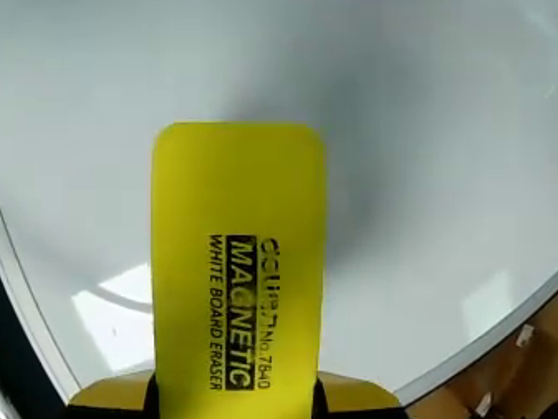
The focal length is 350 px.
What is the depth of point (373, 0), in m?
0.178
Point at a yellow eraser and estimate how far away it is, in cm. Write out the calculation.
Location: (239, 187)
Edge pixels: (154, 295), (319, 298)
Apparent size = √((319 - 154)² + (298 - 295)²) = 165 px
True size ≈ 4.3 cm
Depth = focal length × true size / apparent size = 350 × 4.3 / 165 = 9.1 cm
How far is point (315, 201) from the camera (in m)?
0.089
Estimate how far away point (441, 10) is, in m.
0.181
